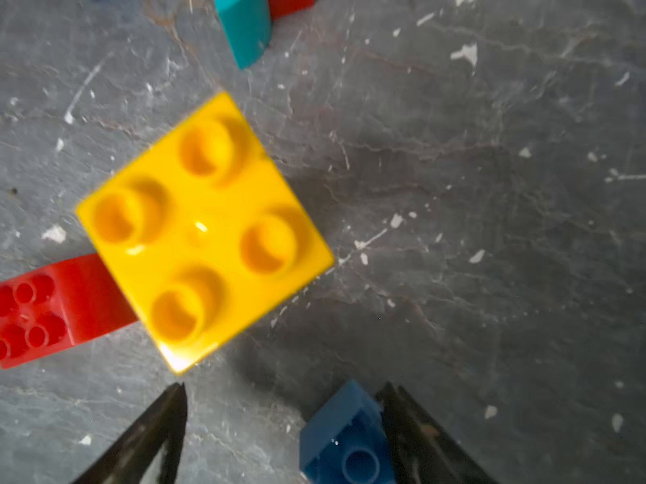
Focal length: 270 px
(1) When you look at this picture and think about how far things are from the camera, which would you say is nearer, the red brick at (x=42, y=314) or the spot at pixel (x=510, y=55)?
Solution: red brick at (x=42, y=314)
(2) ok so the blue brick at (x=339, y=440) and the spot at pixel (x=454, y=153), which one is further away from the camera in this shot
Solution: spot at pixel (x=454, y=153)
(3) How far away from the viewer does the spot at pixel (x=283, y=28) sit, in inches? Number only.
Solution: 4.6
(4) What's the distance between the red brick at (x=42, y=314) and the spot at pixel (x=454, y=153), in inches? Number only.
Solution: 7.0
